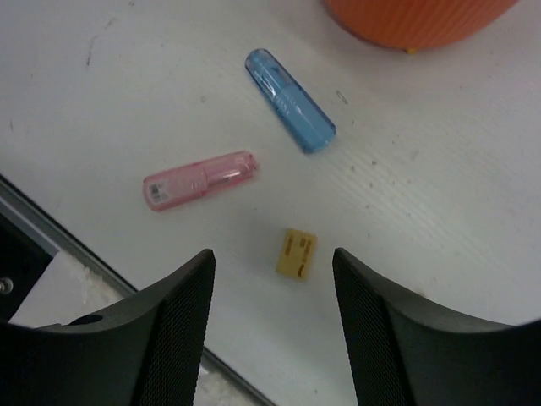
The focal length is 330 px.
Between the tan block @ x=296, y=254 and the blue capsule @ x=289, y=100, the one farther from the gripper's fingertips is the blue capsule.
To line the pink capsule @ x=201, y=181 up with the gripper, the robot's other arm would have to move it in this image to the right.
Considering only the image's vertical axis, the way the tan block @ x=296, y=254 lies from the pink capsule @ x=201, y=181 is down.
